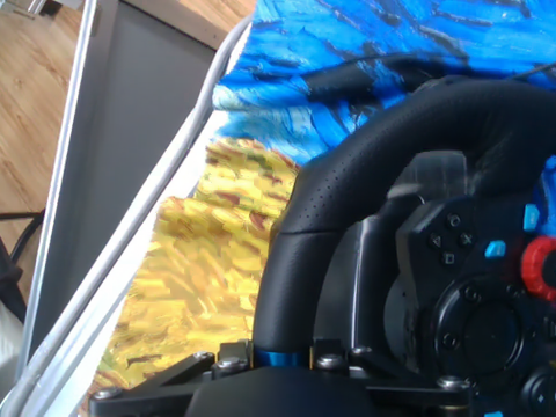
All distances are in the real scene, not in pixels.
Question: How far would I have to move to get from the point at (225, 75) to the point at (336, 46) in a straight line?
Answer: About 12.6 cm

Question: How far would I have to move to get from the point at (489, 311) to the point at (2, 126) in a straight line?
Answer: About 277.7 cm

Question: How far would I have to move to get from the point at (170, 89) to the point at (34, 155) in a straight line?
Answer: About 177.2 cm

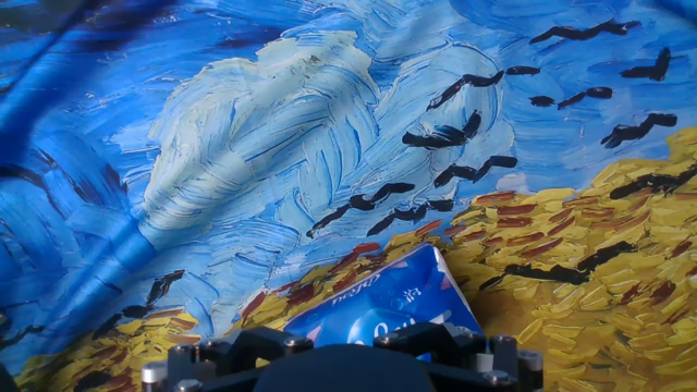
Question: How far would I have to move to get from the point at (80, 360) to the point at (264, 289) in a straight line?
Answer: About 16.4 cm

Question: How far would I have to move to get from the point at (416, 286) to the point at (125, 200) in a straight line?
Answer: About 25.1 cm

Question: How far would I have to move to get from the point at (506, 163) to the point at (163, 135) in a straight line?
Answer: About 29.2 cm

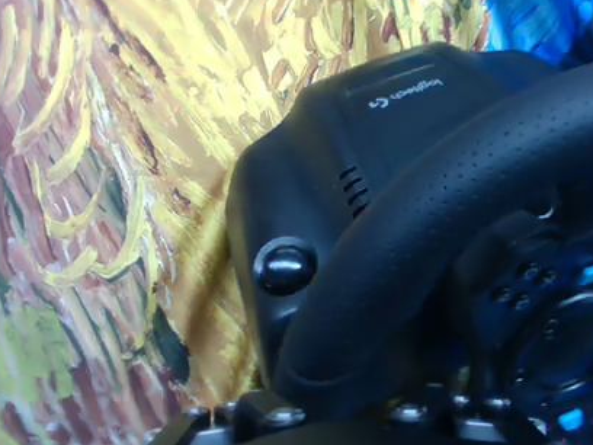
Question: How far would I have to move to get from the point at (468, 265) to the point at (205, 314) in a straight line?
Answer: About 25.0 cm

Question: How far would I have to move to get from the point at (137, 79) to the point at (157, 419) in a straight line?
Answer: About 25.7 cm

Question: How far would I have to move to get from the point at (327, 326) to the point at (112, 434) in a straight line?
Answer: About 28.9 cm

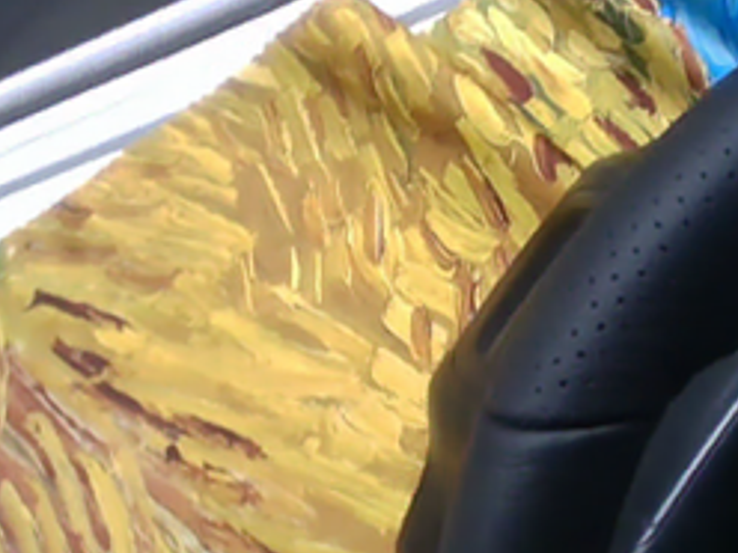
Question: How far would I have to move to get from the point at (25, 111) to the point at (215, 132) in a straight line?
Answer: About 11.1 cm

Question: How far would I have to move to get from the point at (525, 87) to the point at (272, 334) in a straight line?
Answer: About 14.7 cm

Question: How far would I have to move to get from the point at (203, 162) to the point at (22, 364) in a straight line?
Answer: About 12.0 cm

